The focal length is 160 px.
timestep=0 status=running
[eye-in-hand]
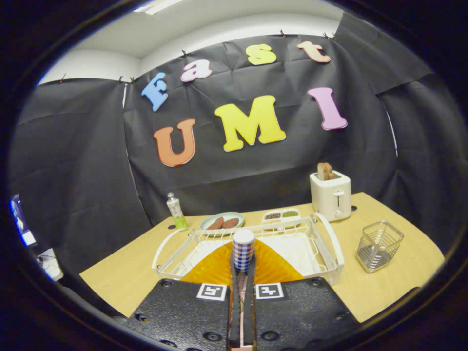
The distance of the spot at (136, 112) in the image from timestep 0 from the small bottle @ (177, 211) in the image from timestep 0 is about 894 mm.
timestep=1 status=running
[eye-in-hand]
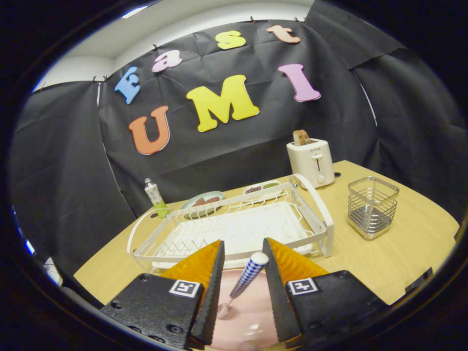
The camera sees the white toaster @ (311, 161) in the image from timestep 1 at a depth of 458 mm.
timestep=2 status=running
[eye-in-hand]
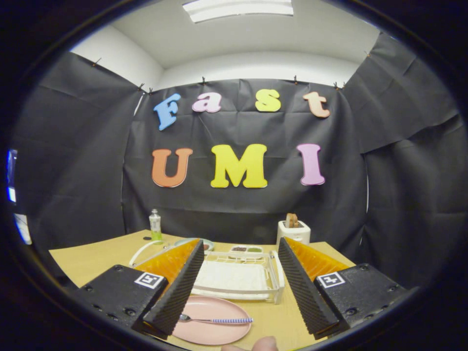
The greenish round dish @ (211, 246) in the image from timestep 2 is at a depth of 699 mm.
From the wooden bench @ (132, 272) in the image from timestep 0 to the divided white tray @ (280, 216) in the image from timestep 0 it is 659 mm.
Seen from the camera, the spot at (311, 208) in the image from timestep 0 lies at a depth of 651 mm.
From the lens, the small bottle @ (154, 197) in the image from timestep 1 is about 619 mm away.
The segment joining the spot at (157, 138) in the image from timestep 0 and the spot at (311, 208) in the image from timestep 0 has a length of 1015 mm.
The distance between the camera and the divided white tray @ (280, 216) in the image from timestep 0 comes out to 643 mm.
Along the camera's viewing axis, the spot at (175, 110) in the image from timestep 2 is 1058 mm out.
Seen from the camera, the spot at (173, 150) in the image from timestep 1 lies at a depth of 843 mm.
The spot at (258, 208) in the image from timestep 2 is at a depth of 903 mm.
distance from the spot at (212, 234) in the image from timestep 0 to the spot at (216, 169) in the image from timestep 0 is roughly 439 mm
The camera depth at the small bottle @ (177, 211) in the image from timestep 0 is 659 mm.
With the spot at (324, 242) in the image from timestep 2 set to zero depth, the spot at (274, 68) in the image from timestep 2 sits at 445 mm.
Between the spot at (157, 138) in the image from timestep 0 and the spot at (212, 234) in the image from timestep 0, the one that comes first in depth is the spot at (212, 234) in the image from timestep 0.
